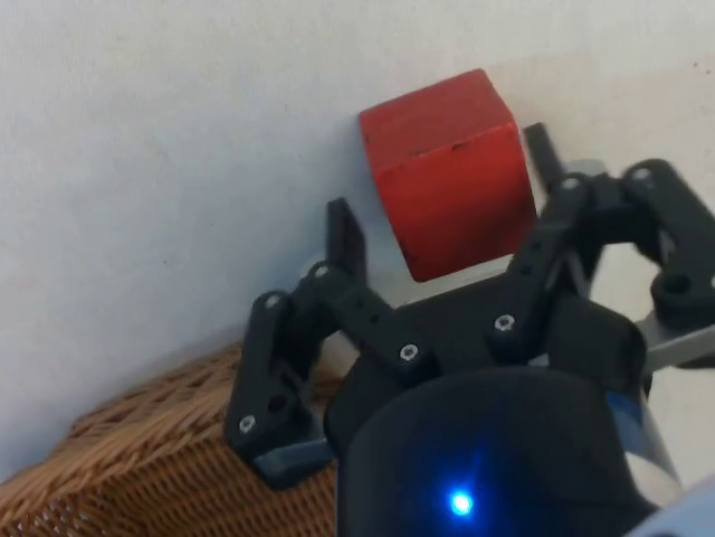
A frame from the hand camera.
1. What's the z-distance of the basket at column 135, row 487 from the camera?
The camera is separated from the basket at column 135, row 487 by 349 mm.
2. What's the red cube at column 445, row 157's width?
The real-world width of the red cube at column 445, row 157 is close to 47 mm.
3. What is the true length of the red cube at column 445, row 157, not its size in pixels?
The maximum extent of the red cube at column 445, row 157 is roughly 68 mm.
4. Give me the depth of the red cube at column 445, row 157.
The red cube at column 445, row 157 is at a depth of 218 mm.
